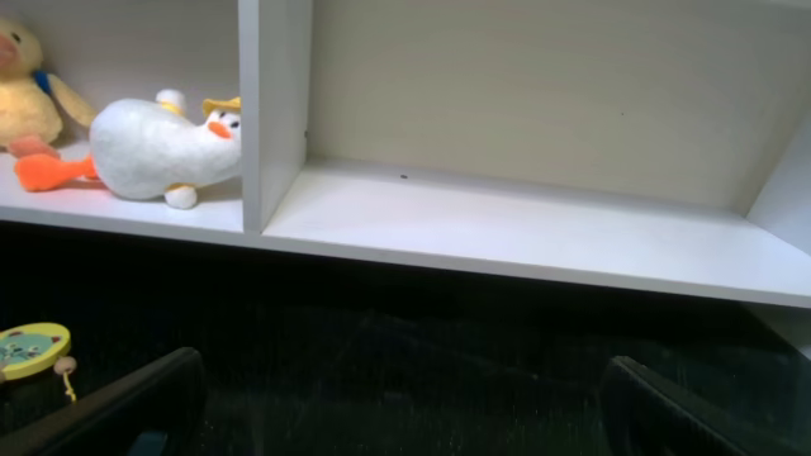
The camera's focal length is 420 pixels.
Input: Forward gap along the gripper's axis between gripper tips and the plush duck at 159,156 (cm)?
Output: 21.0 centimeters
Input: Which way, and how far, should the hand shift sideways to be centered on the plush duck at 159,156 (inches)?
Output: 7.1 inches to the left
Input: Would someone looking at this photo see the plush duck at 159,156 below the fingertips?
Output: no
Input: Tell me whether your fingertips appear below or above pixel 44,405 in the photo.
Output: above
